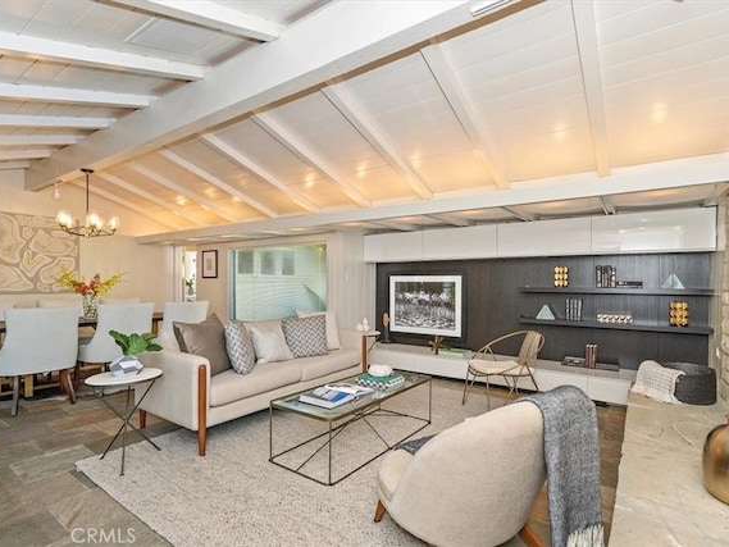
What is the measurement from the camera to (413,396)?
451 centimetres

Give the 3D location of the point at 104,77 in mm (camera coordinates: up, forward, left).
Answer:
(1517, 3278, 2007)

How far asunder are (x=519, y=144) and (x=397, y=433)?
2634 mm

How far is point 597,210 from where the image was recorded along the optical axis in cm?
410

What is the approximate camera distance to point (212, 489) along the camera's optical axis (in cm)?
257

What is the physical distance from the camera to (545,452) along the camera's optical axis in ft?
5.21

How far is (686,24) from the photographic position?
2155 mm

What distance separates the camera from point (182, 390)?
315 cm

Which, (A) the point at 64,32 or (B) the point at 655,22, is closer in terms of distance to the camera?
(B) the point at 655,22

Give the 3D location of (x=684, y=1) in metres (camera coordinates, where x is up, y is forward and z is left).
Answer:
(1.38, 2.03, -1.62)

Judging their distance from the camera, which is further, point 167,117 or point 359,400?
point 167,117

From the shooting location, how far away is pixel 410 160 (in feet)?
13.2

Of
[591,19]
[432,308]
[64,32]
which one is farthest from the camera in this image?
[432,308]

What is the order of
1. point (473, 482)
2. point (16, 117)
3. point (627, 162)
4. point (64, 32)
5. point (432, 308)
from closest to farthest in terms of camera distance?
point (473, 482) → point (64, 32) → point (627, 162) → point (16, 117) → point (432, 308)

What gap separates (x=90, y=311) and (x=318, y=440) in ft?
11.9

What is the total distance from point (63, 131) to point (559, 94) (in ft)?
16.8

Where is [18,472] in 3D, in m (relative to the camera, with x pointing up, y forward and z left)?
(-1.31, 2.81, 2.27)

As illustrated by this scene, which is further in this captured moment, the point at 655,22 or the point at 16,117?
the point at 16,117

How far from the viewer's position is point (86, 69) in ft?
10.3

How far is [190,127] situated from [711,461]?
13.0 ft

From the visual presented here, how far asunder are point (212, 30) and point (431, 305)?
4.08 meters

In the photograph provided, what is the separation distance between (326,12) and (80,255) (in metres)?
6.61

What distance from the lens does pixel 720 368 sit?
11.0 ft
